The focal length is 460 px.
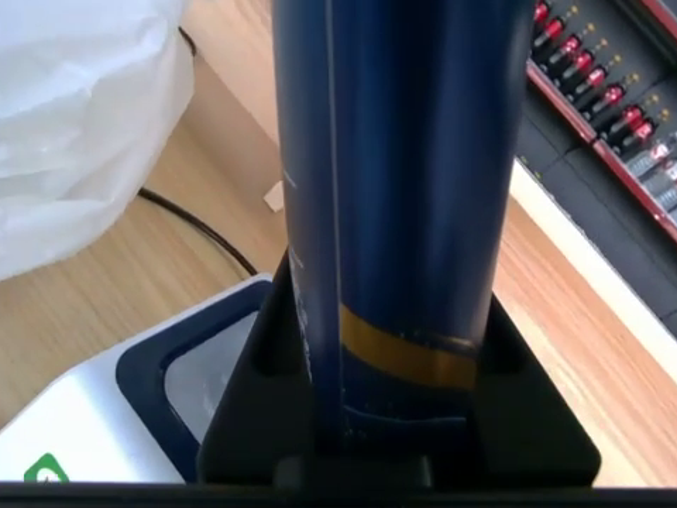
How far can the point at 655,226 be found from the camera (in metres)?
1.695

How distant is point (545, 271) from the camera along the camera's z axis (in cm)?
42.0

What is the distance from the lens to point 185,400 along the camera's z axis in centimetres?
14.3

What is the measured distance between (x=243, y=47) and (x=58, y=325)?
1.224 ft

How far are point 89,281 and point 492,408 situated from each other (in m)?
0.218

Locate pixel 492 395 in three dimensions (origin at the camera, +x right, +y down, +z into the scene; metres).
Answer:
(0.025, 0.023, 0.074)

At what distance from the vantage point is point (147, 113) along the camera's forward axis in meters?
0.187

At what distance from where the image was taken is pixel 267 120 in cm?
49.7

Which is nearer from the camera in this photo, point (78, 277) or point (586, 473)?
point (586, 473)

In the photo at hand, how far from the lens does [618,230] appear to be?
1.863m

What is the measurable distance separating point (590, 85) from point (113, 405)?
1.809 meters

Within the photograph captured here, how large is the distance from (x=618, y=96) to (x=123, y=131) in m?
1.766

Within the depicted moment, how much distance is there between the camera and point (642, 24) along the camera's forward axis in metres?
1.471

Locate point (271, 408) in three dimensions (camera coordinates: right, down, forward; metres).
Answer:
(-0.010, 0.024, 0.071)

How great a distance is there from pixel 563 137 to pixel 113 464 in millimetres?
1961

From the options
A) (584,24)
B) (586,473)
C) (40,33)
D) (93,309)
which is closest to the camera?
(586,473)

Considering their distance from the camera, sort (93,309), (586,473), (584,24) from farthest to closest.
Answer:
(584,24)
(93,309)
(586,473)

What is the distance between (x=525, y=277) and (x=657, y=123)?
58.06 inches

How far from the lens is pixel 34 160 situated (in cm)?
15.3

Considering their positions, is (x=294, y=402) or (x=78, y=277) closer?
(x=294, y=402)

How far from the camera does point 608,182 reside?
173.8cm

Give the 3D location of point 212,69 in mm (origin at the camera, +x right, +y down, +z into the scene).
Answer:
(-138, -202, 506)

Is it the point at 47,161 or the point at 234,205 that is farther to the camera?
the point at 234,205
